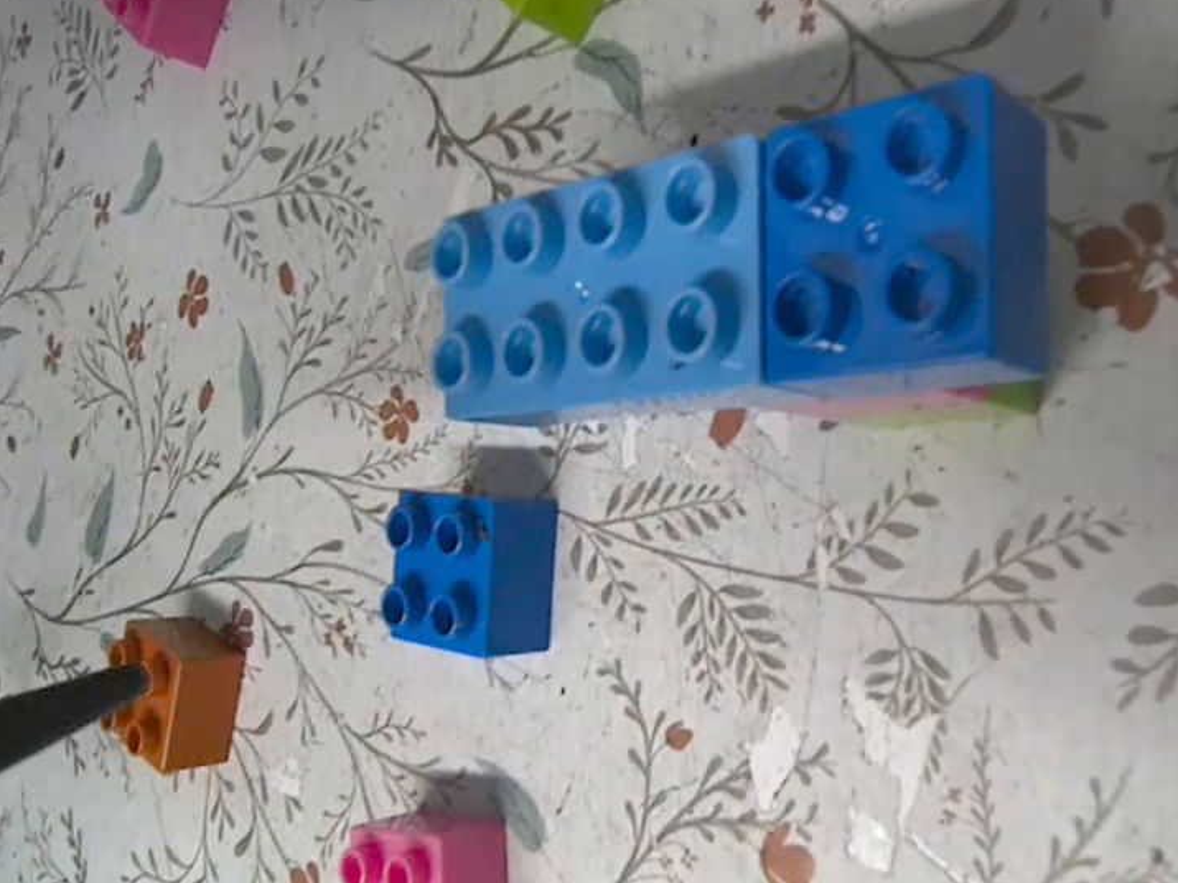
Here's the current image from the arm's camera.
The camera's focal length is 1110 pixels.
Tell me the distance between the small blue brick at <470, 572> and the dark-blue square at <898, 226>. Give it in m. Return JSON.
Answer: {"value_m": 0.133}
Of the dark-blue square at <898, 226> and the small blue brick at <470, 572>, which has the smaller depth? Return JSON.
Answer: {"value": "dark-blue square"}
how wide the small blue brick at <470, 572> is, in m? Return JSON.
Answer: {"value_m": 0.036}
